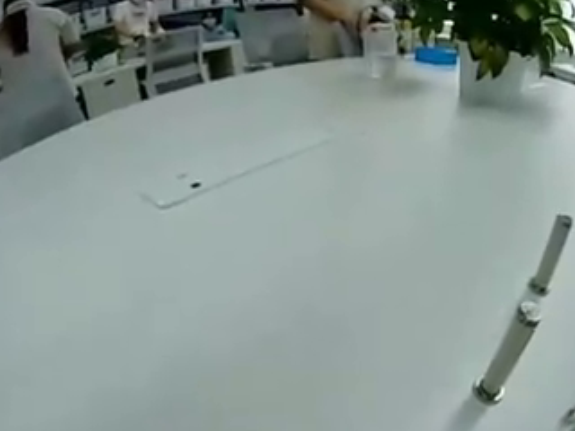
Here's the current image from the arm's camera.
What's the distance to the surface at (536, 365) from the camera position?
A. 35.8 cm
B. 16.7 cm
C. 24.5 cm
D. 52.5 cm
B

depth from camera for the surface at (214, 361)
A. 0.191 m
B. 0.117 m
A

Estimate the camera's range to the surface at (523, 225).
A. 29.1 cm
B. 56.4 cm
A

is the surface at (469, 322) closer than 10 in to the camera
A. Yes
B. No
A

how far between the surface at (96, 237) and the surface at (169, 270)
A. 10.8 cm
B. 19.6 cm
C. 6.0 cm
A

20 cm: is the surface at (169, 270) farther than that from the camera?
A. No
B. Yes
B

